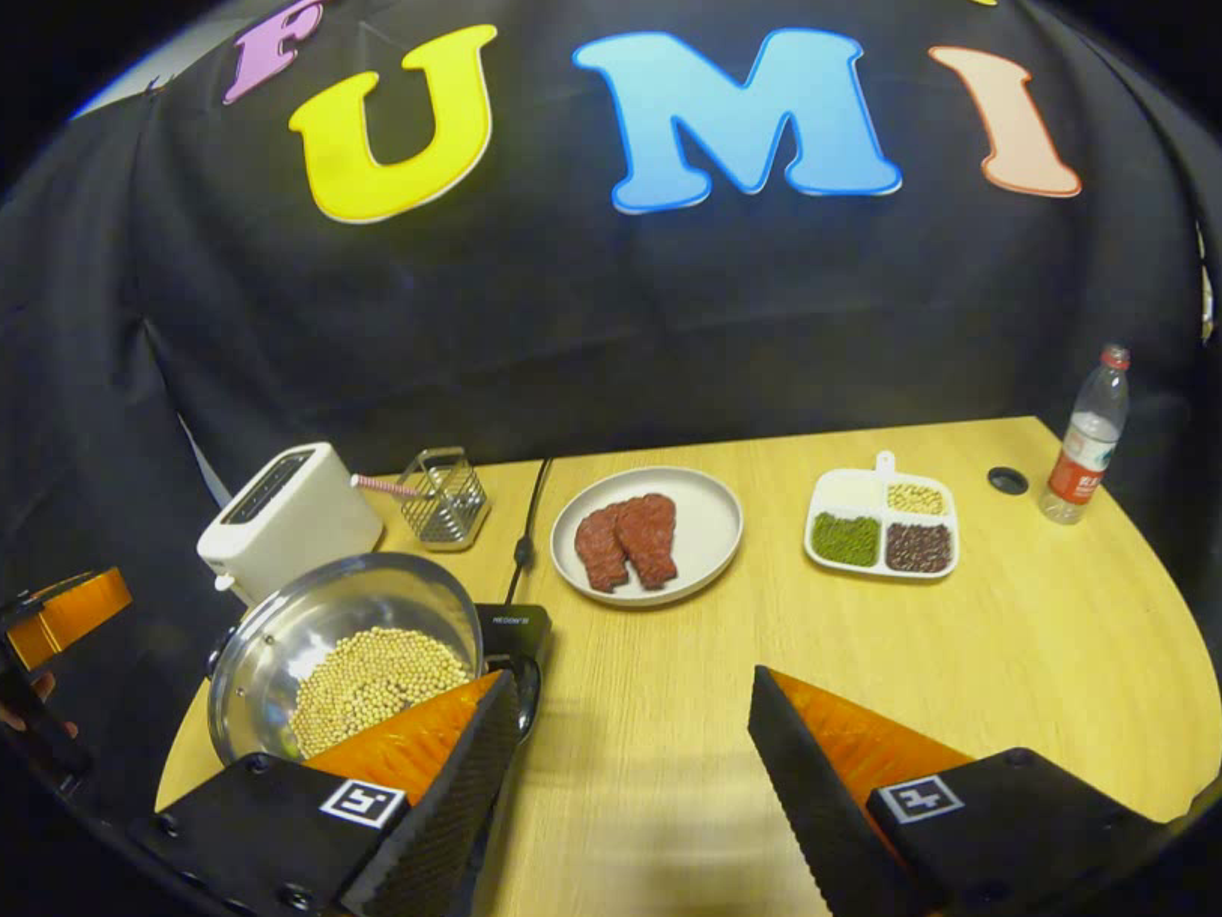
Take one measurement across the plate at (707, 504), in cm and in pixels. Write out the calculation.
Real span: about 20.4 cm
Edges: (550, 536), (740, 536)
Span in the image = 740 - 550 = 190 px
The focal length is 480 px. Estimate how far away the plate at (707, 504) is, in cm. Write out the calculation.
Depth = focal length * real span / span in the image = 480 * 20.4 / 190 = 51.5 cm
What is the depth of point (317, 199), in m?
0.446
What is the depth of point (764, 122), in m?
0.388
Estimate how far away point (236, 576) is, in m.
0.381
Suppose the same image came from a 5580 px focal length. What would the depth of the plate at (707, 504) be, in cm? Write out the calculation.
Depth = focal length * real span / span in the image = 5580 * 20.4 / 190 = 599.1 cm
